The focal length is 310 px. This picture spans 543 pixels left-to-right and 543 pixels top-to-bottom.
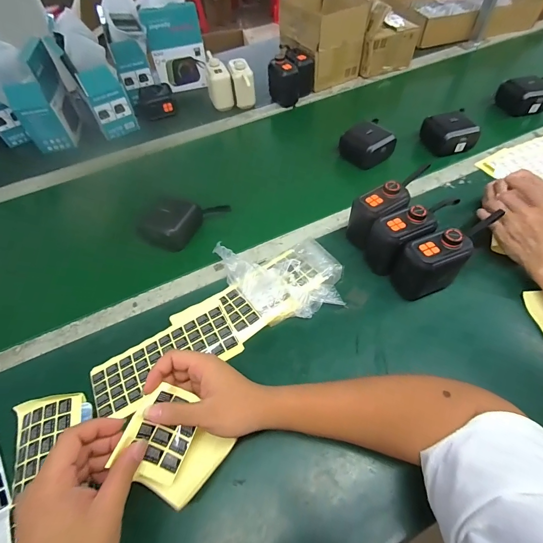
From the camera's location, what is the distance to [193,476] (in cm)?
32.7

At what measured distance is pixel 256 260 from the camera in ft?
1.66

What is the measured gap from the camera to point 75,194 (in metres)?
0.88

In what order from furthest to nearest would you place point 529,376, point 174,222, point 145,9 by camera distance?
point 145,9 → point 174,222 → point 529,376

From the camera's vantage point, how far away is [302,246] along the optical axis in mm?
517

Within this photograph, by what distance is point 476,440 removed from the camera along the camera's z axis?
0.27m

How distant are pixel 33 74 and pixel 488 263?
950mm

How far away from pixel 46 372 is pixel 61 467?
23.5 centimetres

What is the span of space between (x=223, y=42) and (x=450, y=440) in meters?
2.64

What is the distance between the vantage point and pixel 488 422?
0.28 meters

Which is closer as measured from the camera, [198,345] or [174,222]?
[198,345]

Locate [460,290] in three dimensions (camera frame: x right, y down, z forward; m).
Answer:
(0.289, 0.029, 0.478)

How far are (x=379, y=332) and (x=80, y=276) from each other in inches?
37.01

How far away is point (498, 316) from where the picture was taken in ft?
1.52

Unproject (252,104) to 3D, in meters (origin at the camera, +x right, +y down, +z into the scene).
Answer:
(-0.051, -0.451, 0.841)

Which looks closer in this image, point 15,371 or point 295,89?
point 15,371

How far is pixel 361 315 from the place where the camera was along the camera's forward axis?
18.73 inches

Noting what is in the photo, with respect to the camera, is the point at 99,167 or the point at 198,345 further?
the point at 99,167

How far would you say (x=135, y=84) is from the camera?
0.84 metres

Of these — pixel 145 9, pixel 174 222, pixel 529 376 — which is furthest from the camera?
pixel 145 9

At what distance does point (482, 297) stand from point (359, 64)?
2.352 feet

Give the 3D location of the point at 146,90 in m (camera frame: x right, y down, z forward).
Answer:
(-0.328, -0.476, 0.820)

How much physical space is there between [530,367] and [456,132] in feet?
1.52
